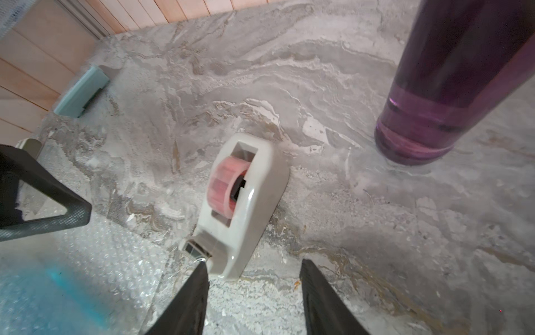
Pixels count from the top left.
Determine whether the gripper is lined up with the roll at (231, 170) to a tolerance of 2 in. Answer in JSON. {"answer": true}
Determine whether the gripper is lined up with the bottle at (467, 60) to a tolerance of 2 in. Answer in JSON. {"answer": false}
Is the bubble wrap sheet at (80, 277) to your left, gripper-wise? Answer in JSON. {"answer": true}
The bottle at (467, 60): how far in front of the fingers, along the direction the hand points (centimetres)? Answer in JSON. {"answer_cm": 3.0}
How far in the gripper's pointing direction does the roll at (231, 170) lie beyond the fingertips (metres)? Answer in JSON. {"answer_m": 0.069}
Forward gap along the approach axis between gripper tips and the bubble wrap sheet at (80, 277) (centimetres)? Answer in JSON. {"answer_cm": 9.1}
